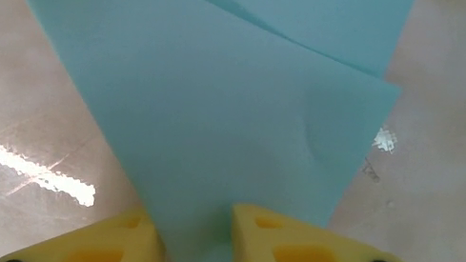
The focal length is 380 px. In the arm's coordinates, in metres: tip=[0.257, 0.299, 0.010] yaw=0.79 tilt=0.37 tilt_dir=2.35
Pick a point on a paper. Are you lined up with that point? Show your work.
Paper: at (217, 113)
Going straight down, the gripper lands at: (200, 221)
Error right in the image ≈ 0.004 m
Error up in the image ≈ 0.027 m
Image right, in the arm's axes = (cos(yaw), sin(yaw)) = (cos(0.79), sin(0.79)) = (0.704, 0.710)
Image up, in the arm's axes = (-sin(yaw), cos(yaw)) = (-0.710, 0.704)
Move = error right · image right + error up · image up = 0.004 · (0.704, 0.710) + 0.027 · (-0.710, 0.704) = (-0.016, 0.022) m
Target = tip + move = (0.257, 0.299) + (-0.016, 0.022) = (0.241, 0.321) m
Distance to move = √((-0.016)² + 0.022²) = 0.027 m
Lined up (within 0.02 m)? 0.027 ≥ 0.02, so no
